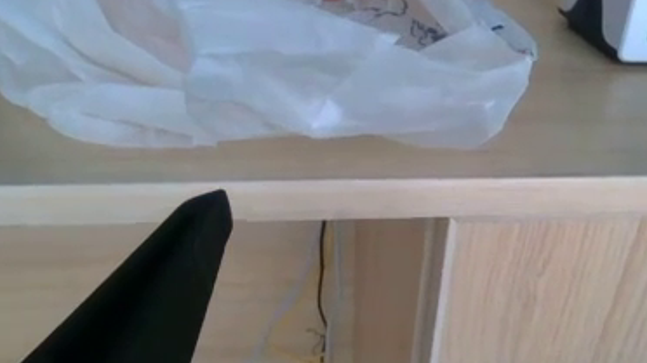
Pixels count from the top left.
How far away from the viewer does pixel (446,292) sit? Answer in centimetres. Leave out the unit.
26.5
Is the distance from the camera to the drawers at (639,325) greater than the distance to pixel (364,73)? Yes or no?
yes
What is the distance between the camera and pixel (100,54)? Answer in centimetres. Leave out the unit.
25.0
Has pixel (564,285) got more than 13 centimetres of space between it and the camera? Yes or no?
yes
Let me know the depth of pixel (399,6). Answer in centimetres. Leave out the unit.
35.1
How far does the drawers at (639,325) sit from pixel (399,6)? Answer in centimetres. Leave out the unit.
23.4
